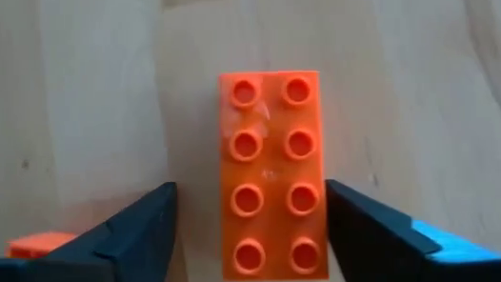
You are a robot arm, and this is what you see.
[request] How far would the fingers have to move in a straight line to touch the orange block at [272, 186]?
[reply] ~0.9 inches.
